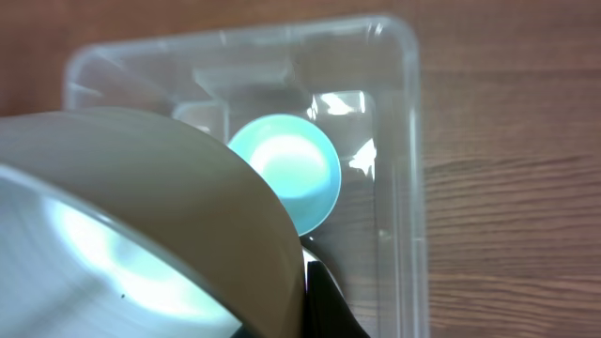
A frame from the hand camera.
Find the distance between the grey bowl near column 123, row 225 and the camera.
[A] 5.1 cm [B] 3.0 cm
A
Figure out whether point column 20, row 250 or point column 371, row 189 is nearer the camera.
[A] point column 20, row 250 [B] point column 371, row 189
A
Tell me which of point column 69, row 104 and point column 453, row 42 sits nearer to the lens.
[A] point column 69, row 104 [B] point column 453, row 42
A
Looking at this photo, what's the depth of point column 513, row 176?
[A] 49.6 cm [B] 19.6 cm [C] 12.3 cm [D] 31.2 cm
D
